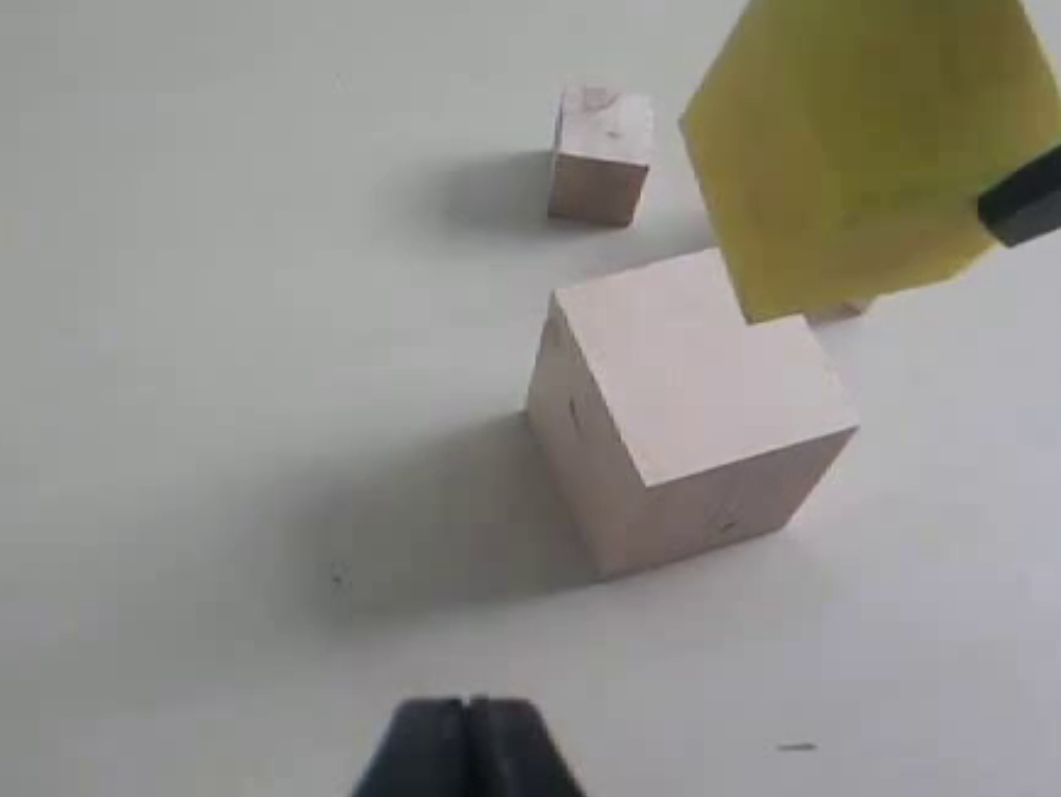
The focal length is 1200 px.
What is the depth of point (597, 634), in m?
0.432
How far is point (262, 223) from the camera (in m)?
0.509
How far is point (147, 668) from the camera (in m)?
0.412
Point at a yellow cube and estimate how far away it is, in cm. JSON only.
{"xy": [873, 94], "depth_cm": 21.4}
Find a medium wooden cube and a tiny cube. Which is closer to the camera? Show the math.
Medium wooden cube: at (690, 424), depth ≈ 38.4 cm
Tiny cube: at (602, 150), depth ≈ 49.2 cm
Compare the depths: 38.4 < 49.2
Closer to the camera: medium wooden cube
